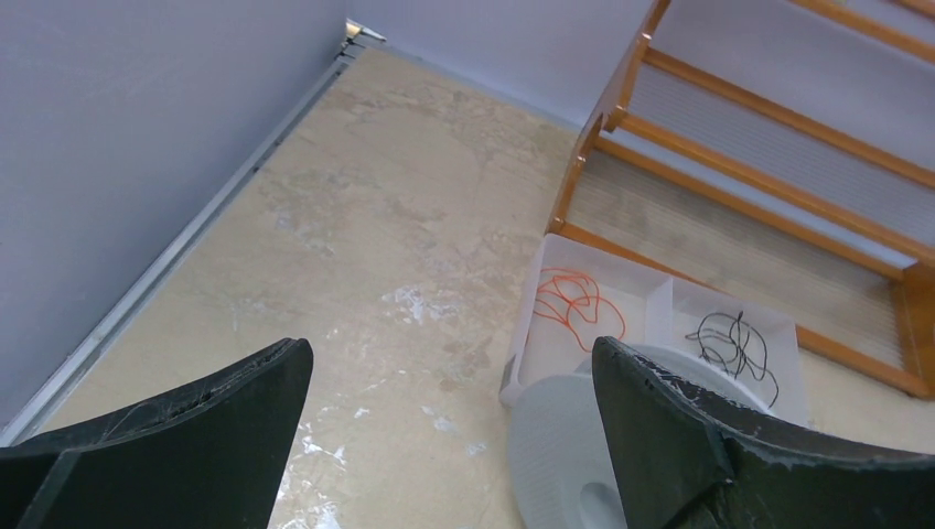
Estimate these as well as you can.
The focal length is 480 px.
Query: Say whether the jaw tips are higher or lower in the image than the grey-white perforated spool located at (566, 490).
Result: higher
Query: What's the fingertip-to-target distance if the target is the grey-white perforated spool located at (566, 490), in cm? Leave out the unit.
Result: 23.4
